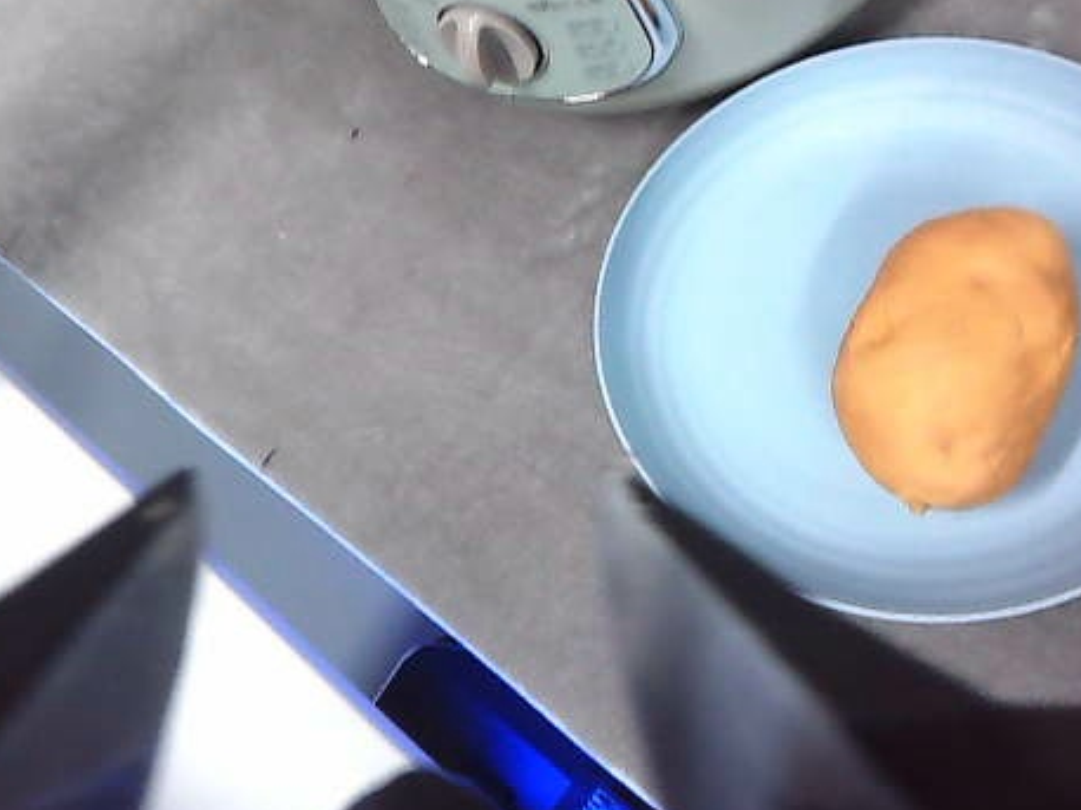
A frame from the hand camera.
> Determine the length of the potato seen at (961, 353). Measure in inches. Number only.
3.7
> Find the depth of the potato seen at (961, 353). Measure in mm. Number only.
305
